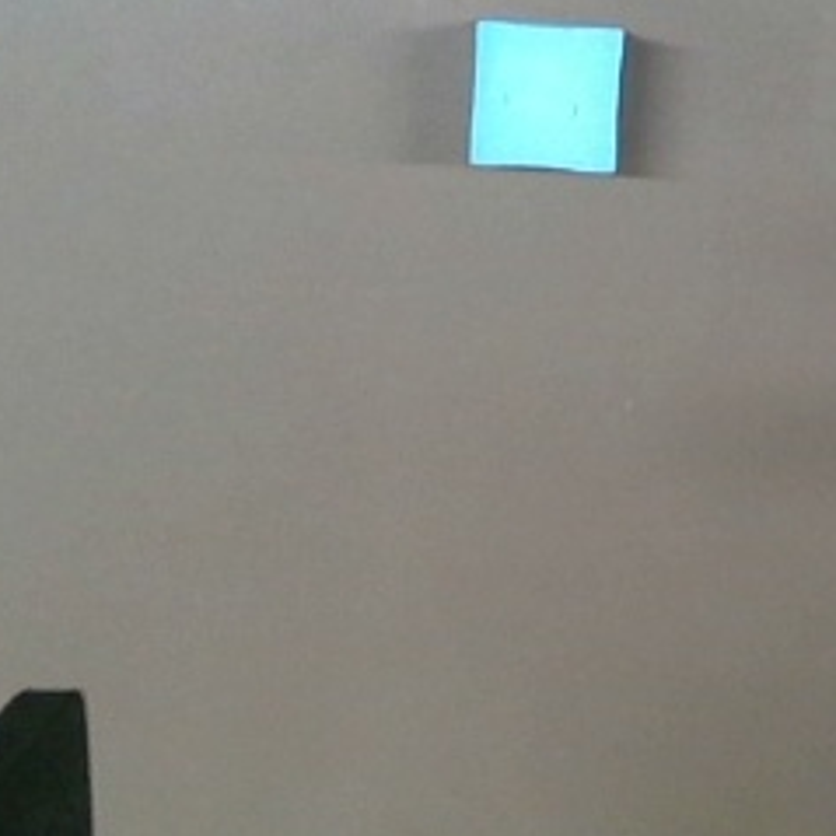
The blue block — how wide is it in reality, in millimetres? 59
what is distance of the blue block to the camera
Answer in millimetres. 562
